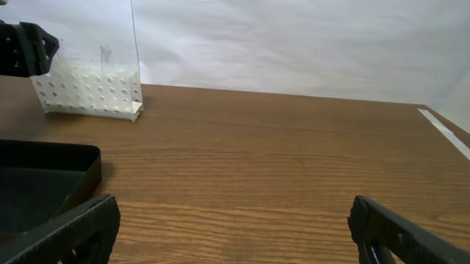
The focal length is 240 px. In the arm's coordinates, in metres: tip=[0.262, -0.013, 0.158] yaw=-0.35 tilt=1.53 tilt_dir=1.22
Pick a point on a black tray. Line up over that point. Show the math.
Black tray: at (49, 171)
Where the gripper would land: below the picture
Gap right in the picture: about -0.250 m
Gap up in the picture: about 0.187 m
Picture right, in the arm's axes = (cos(yaw), sin(yaw)) = (cos(-0.35), sin(-0.35)) = (0.939, -0.343)
Picture up, in the arm's axes = (-sin(yaw), cos(yaw)) = (0.343, 0.939)
Move = gap right * picture right + gap up * picture up = -0.250 * (0.939, -0.343) + 0.187 * (0.343, 0.939) = (-0.171, 0.261) m
Goal = tip + move = (0.262, -0.013) + (-0.171, 0.261) = (0.091, 0.248) m
Distance to move = sqrt((-0.171)^2 + 0.261^2) = 0.312 m
Lined up to begin with (within 0.02 m)? 0.312 >= 0.02, so no
